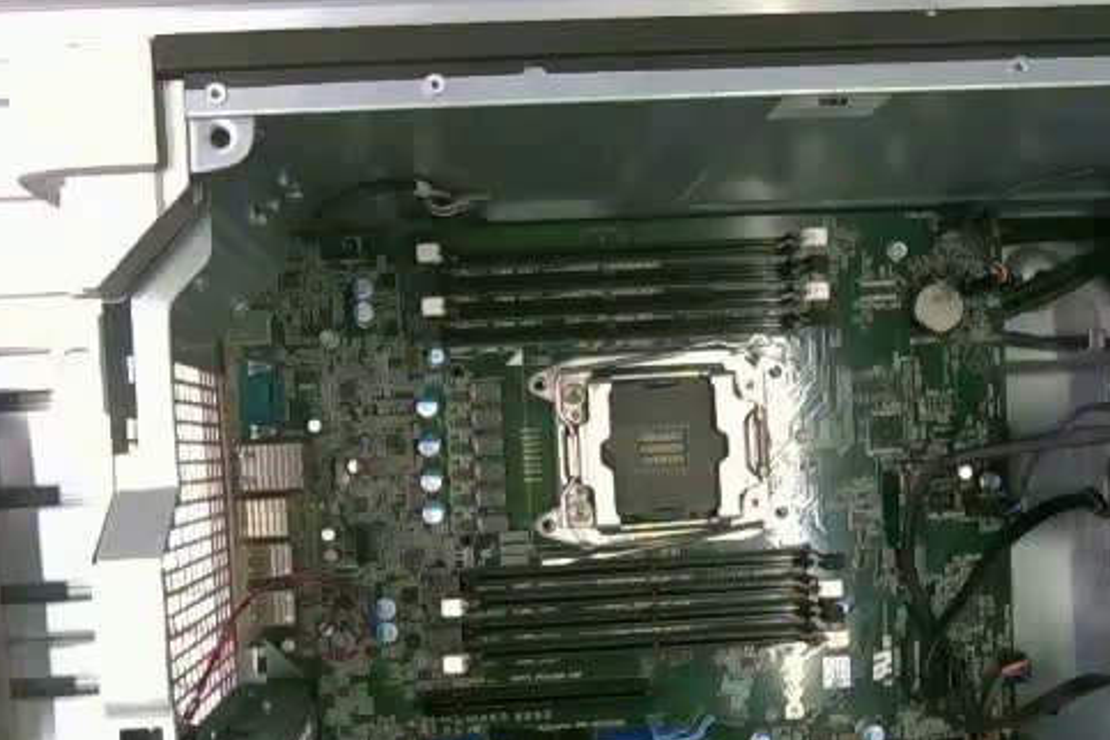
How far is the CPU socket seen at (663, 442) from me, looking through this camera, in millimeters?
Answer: 362 millimeters, roughly.
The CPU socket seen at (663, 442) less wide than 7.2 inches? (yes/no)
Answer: Yes
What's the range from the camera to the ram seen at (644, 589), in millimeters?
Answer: Somewhere near 365 millimeters.
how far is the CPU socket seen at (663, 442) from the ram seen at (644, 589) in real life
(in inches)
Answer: It's about 2.3 inches.
